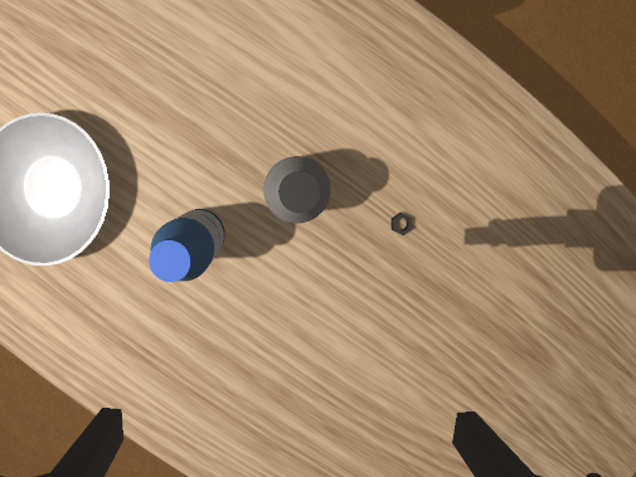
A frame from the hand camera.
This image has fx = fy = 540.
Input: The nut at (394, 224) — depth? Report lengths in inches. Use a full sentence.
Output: Along the camera's viewing axis, the nut at (394, 224) is 20.4in out.
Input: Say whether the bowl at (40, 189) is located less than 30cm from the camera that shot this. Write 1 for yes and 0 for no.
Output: 0
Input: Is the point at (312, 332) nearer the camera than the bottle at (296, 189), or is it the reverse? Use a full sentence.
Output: Comparing how far the point at (312, 332) and the bottle at (296, 189) are from the camera, the nearer is the bottle at (296, 189).
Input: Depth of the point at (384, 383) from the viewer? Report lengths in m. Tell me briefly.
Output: The camera is separated from the point at (384, 383) by 0.552m.
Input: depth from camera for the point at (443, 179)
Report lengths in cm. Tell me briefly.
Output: The depth of the point at (443, 179) is 52.7cm.
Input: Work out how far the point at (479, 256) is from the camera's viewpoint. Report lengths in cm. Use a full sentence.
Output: In camera coordinates, the point at (479, 256) has a depth of 54.1cm.
